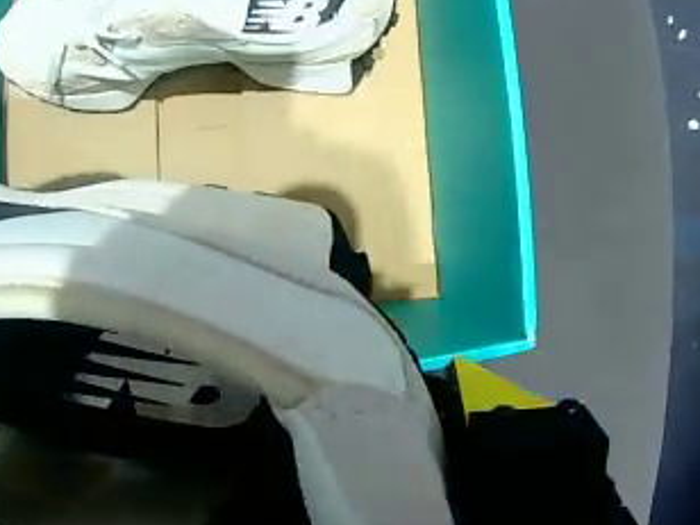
(1) How far from the camera would you say the spot at (539, 35) is?
Solution: About 0.381 metres
(2) Which is the more distant of the spot at (39, 67) and the spot at (230, 144)?
Solution: The spot at (230, 144)
(3) What is the distance between the spot at (82, 112) and the spot at (39, 67), measured point to point?
Solution: About 0.069 metres
(4) please estimate depth for the spot at (82, 112)
Solution: About 0.321 metres
(5) Looking at this photo, would you say the spot at (637, 373) is nearer to the camera than the spot at (480, 296)? (Y/N)
Solution: N
(6) What's the distance from my viewpoint to the spot at (189, 157)?
Solution: About 0.341 metres
(7) How far apart, point to point, are the spot at (480, 296) and the spot at (189, 157)?
Solution: About 0.229 metres
